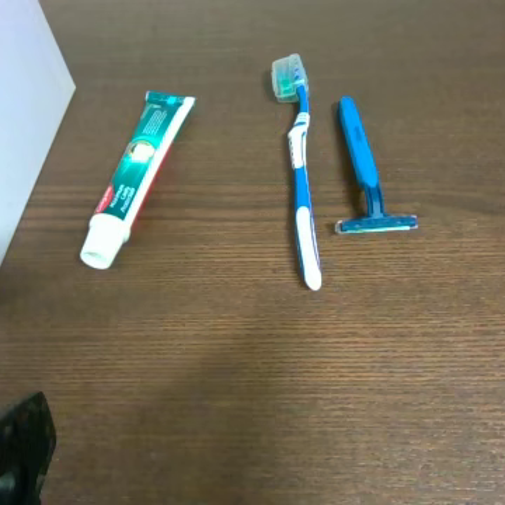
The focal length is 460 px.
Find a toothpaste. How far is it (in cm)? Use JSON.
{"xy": [167, 107], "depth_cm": 31.0}
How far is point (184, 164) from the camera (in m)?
0.293
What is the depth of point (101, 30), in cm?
39.8
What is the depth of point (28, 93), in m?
0.278
